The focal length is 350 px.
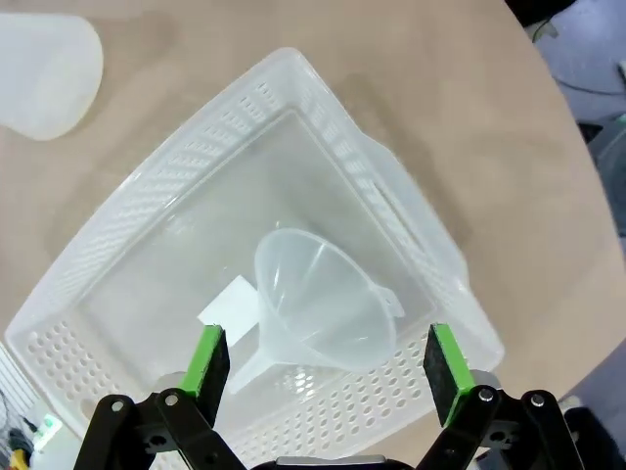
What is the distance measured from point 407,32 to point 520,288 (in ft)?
0.73

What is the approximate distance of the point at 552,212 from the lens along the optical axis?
250 mm

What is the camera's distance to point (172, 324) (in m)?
0.27

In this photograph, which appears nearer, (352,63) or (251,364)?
(352,63)

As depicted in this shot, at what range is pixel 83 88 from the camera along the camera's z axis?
224mm

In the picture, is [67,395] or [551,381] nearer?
[67,395]

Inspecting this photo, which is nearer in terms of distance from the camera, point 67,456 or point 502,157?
point 502,157

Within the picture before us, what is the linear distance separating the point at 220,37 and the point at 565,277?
34.8cm

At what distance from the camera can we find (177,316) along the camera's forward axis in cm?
26.5

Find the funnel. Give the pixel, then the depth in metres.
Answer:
(324, 307), 0.263 metres

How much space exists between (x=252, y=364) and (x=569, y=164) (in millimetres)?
317

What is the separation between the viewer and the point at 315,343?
26.8 cm

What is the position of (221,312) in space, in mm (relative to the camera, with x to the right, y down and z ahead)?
(-71, 56, 263)

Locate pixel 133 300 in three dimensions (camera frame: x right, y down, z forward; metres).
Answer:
(-0.148, 0.049, 0.262)

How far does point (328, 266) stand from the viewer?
0.843 ft

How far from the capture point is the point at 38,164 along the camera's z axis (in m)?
0.24

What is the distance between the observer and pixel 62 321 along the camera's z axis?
0.796ft

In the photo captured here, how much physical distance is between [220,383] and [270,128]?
0.17 metres
